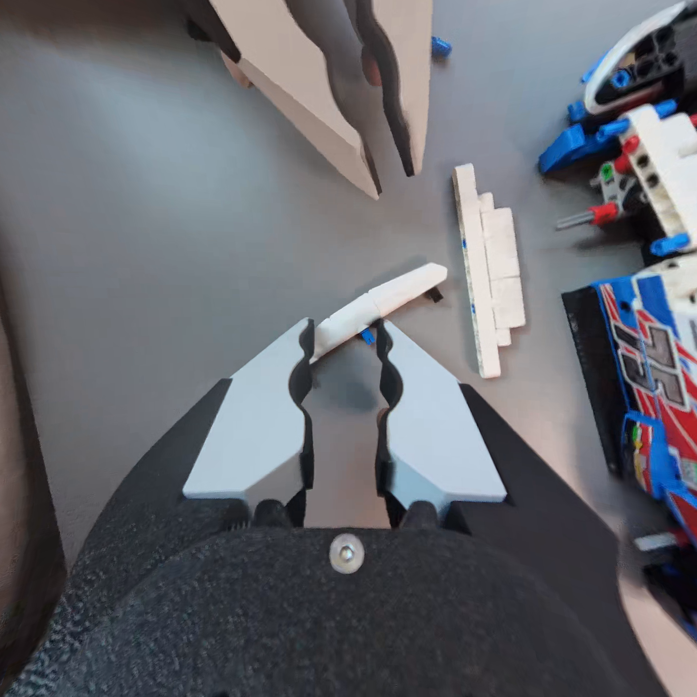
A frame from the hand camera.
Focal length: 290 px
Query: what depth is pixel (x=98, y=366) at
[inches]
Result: 6.8
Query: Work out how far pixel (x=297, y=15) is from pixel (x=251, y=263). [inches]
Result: 4.8
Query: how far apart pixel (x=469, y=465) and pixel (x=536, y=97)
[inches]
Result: 6.8
